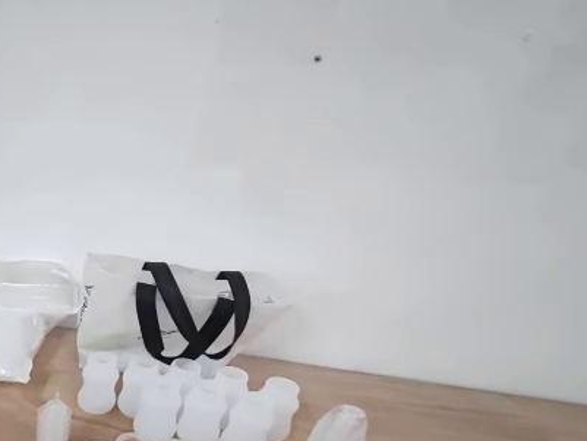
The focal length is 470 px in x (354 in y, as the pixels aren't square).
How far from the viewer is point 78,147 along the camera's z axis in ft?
2.273

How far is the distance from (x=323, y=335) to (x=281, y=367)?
0.329ft

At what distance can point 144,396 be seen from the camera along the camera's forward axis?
51.7cm

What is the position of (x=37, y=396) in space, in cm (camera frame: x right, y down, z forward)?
(-32.3, 31.2, 53.2)

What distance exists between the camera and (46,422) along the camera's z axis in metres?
0.419

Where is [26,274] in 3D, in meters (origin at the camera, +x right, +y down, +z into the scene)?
(-0.439, 0.114, 0.712)

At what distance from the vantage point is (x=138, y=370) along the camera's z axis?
551 mm

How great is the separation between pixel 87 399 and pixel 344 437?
0.977ft

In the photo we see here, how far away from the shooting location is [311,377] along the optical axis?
2.669 feet

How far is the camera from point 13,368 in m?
0.529

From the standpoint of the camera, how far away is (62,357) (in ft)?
2.122

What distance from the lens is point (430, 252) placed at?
0.813 m

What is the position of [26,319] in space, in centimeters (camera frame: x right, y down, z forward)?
(-39.7, 20.0, 63.6)

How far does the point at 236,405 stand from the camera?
0.534 meters
